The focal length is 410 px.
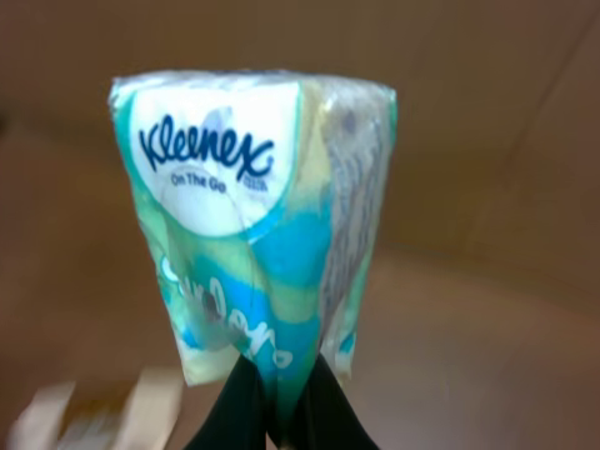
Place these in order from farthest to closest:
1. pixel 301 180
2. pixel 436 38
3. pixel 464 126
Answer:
pixel 464 126, pixel 436 38, pixel 301 180

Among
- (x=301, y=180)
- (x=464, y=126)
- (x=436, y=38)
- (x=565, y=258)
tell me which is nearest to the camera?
(x=301, y=180)

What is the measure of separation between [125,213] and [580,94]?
0.504 metres

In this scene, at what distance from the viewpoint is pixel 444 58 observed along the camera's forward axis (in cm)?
32.4

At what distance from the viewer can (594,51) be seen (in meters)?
0.278

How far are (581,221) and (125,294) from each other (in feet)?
1.666

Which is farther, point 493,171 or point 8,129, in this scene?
point 8,129

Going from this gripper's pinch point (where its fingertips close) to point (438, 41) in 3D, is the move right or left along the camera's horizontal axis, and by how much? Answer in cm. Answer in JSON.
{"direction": "right", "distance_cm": 10.9}

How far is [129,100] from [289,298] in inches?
1.91

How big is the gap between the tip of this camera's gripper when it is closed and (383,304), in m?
0.360

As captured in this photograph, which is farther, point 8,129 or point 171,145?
point 8,129

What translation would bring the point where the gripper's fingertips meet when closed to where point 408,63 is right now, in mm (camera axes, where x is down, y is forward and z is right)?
(-171, 247, 93)

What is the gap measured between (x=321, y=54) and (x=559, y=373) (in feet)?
1.232

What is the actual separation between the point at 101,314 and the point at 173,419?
0.150 meters

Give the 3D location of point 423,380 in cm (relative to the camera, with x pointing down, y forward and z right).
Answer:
(15.2, 39.7, 12.0)

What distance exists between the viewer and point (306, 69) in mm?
391

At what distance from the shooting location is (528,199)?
42.4 cm

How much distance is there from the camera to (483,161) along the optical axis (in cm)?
40.5

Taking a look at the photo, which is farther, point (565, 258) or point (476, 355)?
point (565, 258)

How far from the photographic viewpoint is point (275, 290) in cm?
7.2

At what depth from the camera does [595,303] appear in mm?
419

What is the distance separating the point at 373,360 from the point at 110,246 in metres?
0.346

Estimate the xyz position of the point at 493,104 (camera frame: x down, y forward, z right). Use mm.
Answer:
(-102, 344, 164)

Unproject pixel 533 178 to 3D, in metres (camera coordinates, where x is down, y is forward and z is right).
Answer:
(-0.046, 0.398, 0.228)

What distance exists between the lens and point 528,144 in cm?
36.6

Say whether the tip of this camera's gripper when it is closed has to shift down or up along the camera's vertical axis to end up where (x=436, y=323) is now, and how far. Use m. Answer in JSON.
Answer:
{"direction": "down", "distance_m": 0.068}

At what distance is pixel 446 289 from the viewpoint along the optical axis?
441 millimetres
